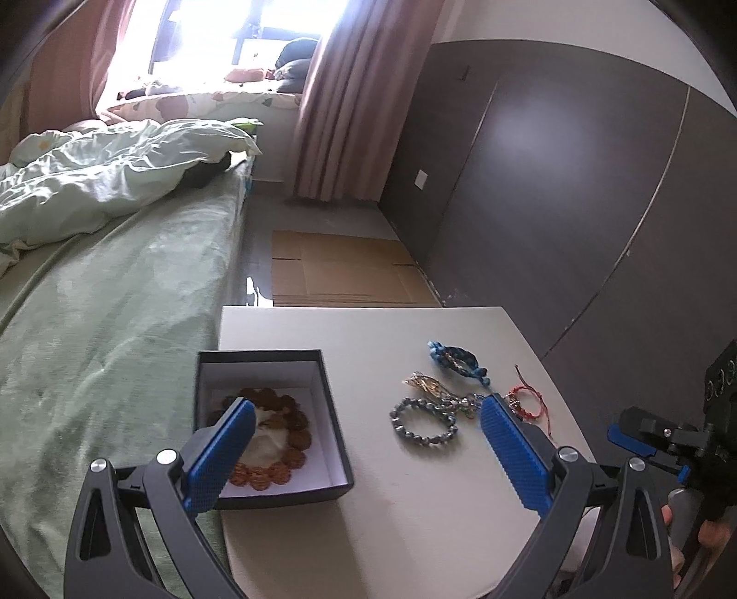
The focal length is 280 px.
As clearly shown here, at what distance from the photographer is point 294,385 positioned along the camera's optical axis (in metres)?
0.245

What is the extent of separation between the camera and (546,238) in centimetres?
69.6

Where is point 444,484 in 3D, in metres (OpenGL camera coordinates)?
(0.072, -0.160, -0.228)

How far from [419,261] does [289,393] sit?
1.212 meters

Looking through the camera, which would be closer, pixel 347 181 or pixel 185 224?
pixel 185 224

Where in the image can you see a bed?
(106,322)

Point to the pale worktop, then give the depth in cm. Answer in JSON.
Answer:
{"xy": [414, 515], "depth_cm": 19.9}

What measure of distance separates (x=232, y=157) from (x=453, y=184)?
2.858ft

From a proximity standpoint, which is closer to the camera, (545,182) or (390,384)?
(390,384)

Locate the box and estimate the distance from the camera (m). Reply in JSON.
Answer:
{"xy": [332, 414], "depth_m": 0.197}

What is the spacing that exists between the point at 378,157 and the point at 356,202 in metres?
0.383

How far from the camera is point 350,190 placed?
160.9 centimetres

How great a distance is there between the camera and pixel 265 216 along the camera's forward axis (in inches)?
54.30

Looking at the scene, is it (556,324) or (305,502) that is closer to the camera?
(305,502)

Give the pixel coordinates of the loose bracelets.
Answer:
[424, 422]

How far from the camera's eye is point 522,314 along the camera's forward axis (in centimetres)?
80.0

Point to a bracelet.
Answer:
(276, 469)

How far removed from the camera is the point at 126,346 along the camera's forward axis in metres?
0.225

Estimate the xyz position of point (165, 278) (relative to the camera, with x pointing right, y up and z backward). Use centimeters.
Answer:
(-28.1, 5.1, -31.6)

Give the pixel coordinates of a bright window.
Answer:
(240, 27)

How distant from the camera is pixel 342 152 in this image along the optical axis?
139.0 cm

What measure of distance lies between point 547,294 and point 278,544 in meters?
0.841

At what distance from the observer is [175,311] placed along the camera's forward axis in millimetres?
285
